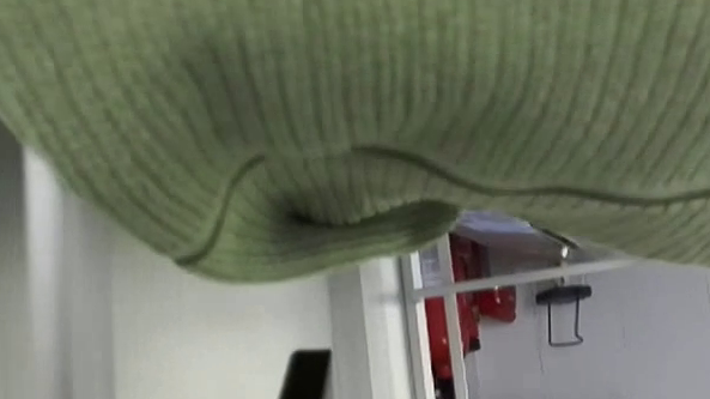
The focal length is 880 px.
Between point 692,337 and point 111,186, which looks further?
point 692,337

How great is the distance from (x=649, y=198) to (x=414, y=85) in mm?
60

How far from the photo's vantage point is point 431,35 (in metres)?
0.14

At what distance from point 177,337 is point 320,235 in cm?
6.2

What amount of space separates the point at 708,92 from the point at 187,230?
9.7cm

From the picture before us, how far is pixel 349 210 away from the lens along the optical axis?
0.617 feet

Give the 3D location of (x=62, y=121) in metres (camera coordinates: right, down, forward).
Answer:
(-0.046, -0.012, 0.143)

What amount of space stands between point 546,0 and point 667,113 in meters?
0.03

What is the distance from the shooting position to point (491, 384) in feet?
4.74

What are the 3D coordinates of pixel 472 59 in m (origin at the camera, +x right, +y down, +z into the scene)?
(0.019, -0.022, 0.141)

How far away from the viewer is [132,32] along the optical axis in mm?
135

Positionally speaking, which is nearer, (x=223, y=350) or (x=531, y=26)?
(x=531, y=26)

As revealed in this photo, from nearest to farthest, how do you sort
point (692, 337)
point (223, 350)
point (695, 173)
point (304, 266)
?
point (695, 173), point (304, 266), point (223, 350), point (692, 337)

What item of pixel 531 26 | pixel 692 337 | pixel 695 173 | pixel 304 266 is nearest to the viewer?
pixel 531 26

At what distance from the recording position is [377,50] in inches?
5.44

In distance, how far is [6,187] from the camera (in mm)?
169

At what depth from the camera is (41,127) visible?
0.471 ft

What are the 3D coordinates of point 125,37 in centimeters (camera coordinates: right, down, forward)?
(-3.4, -2.4, 13.5)

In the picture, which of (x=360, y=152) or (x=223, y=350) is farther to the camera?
(x=223, y=350)

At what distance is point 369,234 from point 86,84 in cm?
9.0

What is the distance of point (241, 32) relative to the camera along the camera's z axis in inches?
5.32

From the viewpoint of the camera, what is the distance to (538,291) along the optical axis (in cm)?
145.7

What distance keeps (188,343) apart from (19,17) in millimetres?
127
